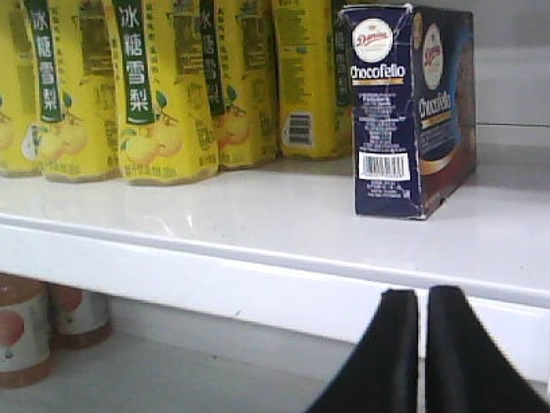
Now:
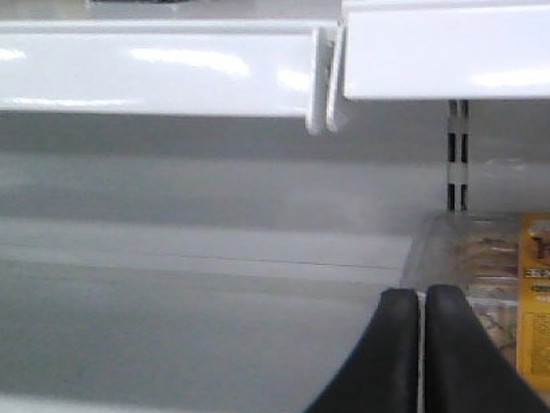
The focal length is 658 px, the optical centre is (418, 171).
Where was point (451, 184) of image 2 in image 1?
out of view
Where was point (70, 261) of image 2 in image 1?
[288, 372]
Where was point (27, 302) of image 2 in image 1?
[253, 409]
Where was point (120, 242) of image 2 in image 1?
[331, 362]
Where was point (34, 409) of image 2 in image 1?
out of view
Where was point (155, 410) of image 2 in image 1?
out of view
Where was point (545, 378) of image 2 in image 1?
out of view
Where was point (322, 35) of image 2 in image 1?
out of view
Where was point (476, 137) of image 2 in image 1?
out of view
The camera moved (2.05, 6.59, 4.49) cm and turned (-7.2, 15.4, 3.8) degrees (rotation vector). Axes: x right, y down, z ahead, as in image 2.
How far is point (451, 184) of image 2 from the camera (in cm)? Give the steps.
In image 1: out of view, so can't triangulate
Depth ≈ 62.2 cm
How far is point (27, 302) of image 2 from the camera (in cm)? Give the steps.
In image 1: (253, 409)
Lens distortion: small
With the camera's turn undone = (253, 409) rotated by (7.2, -15.4, -3.8) degrees = (73, 356)
Parallax in y = 356 - 302 = 54 px
Pixels from centre = 356 - 171 = 185 px
Depth = (focal length · move down - pixels from centre · move ahead) / parallax = (658 · 6.59 - 185 · 4.49) / 54 = (4336.22 - 830.65) / 54 = 3505.57 / 54 = 64.9 cm
